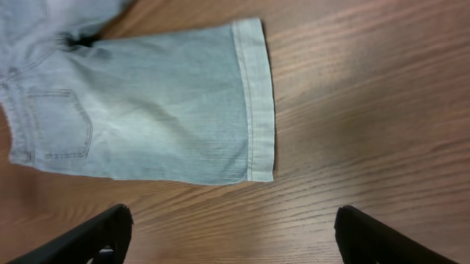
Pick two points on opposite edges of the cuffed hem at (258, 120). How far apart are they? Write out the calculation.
Real span ≈ 19.9 cm
Edge pixels: (248, 19), (264, 181)
Span in pixels = √((264 - 248)² + (181 - 19)²) = 163 px
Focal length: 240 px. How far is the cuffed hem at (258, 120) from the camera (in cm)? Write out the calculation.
Depth = focal length × real span / span in pixels = 240 × 19.9 / 163 = 29.3 cm
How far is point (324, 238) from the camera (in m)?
0.305
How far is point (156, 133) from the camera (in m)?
0.364
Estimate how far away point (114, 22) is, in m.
0.352
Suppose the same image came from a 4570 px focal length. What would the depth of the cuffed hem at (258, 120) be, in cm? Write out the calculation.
Depth = focal length × real span / span in pixels = 4570 × 19.9 / 163 = 557.9 cm
